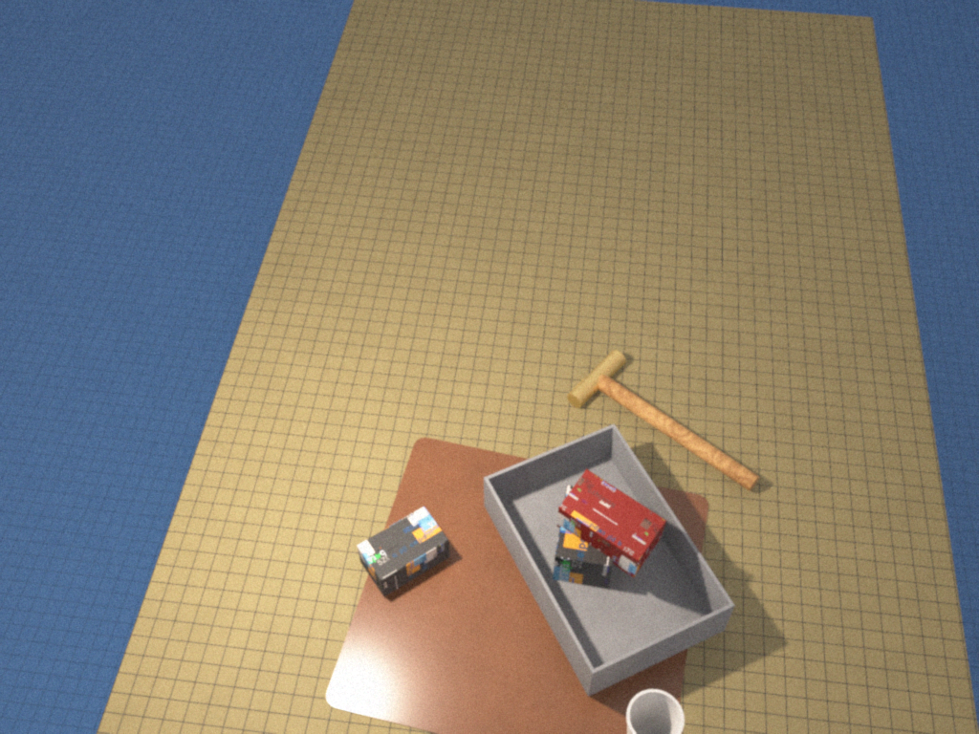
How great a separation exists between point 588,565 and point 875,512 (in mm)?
428

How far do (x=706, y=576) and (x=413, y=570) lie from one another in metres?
0.377

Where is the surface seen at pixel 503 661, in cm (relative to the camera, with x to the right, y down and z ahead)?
(1.8, 37.3, 134.8)

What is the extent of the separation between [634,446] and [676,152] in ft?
2.121

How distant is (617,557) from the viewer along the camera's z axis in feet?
4.395

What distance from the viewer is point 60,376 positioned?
2.479 meters

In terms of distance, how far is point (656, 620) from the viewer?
137.7 cm

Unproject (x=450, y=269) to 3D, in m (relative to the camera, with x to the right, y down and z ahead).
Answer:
(-0.064, -0.162, 1.758)

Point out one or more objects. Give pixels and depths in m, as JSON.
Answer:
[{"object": "box", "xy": [403, 550], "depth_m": 1.389}]

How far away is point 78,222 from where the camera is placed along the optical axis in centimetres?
278.4

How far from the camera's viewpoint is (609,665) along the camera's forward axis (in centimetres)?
126.7

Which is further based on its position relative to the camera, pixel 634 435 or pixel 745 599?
pixel 634 435

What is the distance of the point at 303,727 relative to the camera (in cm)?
130.0

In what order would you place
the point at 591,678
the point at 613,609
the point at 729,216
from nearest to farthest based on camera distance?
the point at 591,678, the point at 613,609, the point at 729,216

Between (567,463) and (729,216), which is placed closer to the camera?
(567,463)

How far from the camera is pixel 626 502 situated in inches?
52.46

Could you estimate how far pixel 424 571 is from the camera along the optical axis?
4.660 ft

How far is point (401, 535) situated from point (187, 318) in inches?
54.07
